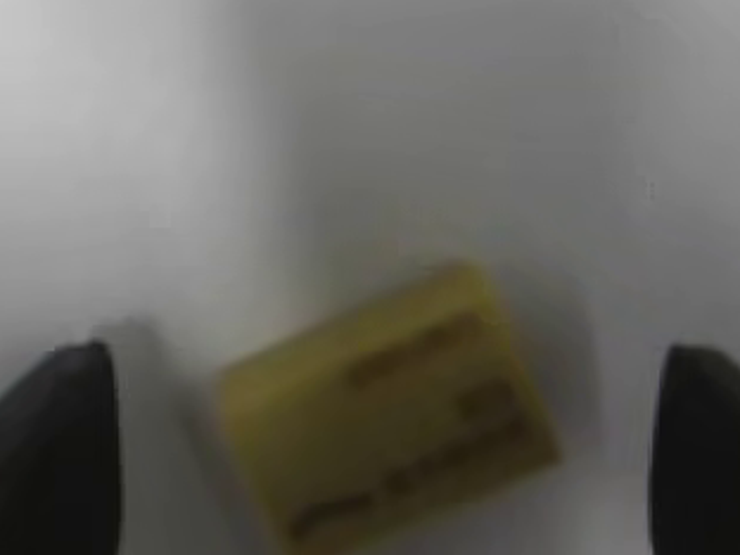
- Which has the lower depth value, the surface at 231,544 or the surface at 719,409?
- The surface at 719,409.
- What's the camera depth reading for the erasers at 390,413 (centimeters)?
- 12.6 cm.
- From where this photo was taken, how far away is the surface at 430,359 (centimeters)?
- 12.5 cm.
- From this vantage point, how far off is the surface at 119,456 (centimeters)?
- 12.3 cm.
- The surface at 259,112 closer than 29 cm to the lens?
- Yes.
